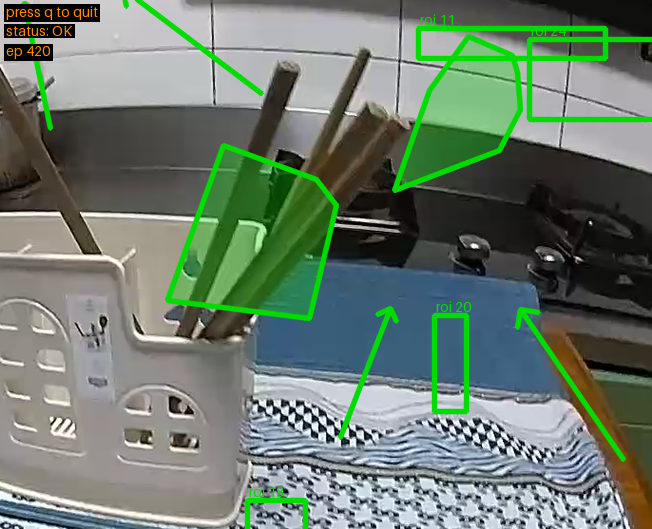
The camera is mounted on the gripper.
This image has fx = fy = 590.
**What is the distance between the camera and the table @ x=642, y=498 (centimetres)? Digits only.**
35.1

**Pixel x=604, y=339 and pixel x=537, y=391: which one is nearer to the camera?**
pixel x=537, y=391

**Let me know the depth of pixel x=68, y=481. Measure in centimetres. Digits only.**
26.6

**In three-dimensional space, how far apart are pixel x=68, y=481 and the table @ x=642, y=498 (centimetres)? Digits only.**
38.0

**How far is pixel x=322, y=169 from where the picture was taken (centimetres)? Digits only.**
18.8

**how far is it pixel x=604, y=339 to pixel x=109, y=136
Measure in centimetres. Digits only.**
88.4

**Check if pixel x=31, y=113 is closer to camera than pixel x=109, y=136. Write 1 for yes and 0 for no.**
1

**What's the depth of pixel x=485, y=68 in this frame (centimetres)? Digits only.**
102.9

